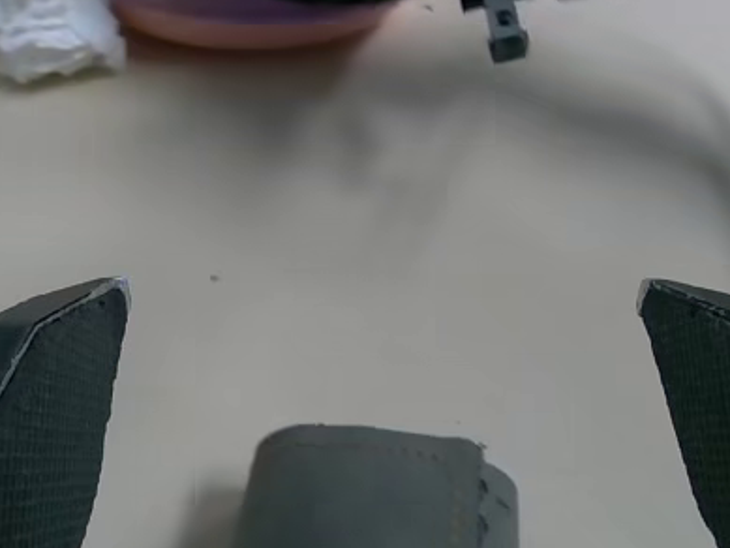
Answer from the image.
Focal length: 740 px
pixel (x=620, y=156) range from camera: 30.5 cm
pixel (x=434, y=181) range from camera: 28.2 cm
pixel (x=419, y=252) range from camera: 25.4 cm
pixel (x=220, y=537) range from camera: 17.9 cm
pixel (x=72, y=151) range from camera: 27.2 cm
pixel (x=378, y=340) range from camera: 22.5 cm
